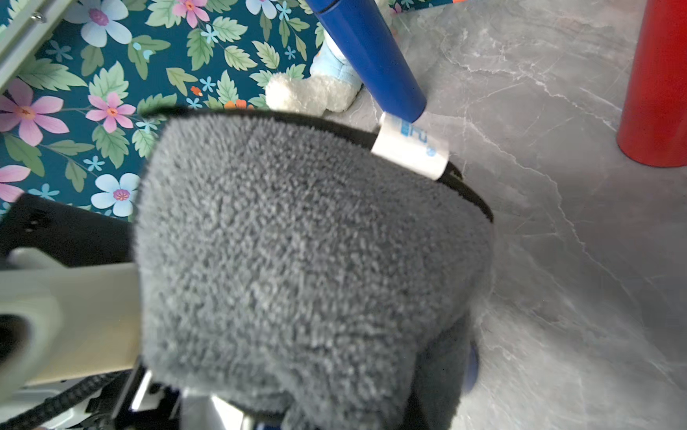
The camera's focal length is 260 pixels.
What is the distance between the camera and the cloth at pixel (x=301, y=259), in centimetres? 5.6
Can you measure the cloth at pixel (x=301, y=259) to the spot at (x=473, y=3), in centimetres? 52.1
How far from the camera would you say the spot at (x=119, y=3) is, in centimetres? 47.5
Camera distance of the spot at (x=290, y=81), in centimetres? 41.6
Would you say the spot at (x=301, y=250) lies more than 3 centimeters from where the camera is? Yes
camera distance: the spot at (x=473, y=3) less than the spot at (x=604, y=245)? No
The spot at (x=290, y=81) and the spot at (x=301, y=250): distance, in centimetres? 41.9
